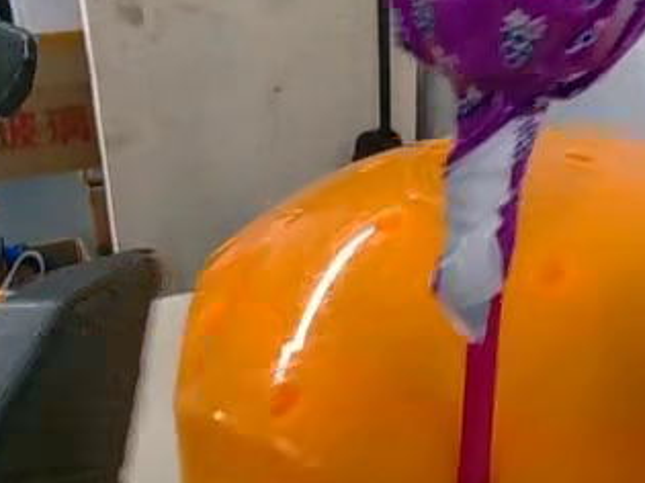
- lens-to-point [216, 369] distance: 13 centimeters
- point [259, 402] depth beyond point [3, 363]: 5 centimeters
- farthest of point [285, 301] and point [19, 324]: point [285, 301]
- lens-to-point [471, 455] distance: 10 centimeters
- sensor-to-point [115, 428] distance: 9 centimeters
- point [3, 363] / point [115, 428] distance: 2 centimeters
